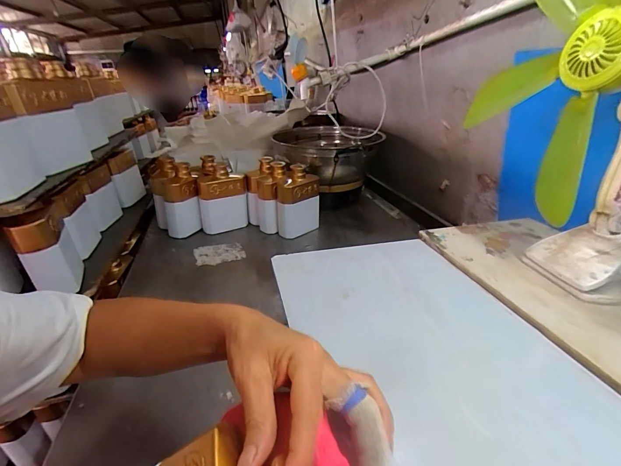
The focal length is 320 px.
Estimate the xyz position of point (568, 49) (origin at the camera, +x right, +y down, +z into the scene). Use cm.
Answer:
(25.0, -17.8, 31.4)

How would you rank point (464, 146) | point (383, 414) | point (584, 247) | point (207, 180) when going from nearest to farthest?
point (383, 414)
point (584, 247)
point (464, 146)
point (207, 180)

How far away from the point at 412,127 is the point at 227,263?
22.99 inches

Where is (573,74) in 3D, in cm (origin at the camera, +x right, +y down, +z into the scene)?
(25.3, -15.2, 31.1)

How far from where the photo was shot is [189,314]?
0.289 meters

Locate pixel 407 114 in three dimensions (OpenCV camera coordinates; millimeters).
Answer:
(252, -308, 841)

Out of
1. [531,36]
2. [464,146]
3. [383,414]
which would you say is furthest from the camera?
[464,146]

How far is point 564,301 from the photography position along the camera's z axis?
359 mm

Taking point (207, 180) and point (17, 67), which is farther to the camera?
point (207, 180)

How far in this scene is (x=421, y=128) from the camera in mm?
828

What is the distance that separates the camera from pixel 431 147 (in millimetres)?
814

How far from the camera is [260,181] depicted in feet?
2.603

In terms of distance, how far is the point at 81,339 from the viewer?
311 millimetres

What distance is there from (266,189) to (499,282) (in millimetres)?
544

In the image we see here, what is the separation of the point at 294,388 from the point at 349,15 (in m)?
1.173

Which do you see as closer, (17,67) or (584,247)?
(584,247)

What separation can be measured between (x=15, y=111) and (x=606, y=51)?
724 mm

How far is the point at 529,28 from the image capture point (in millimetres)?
509

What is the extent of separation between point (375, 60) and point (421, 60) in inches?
6.92

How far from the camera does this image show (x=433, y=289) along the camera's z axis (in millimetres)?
444

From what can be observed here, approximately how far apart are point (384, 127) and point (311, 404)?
839mm

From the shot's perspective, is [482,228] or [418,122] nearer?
[482,228]

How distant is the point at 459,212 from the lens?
30.22 inches
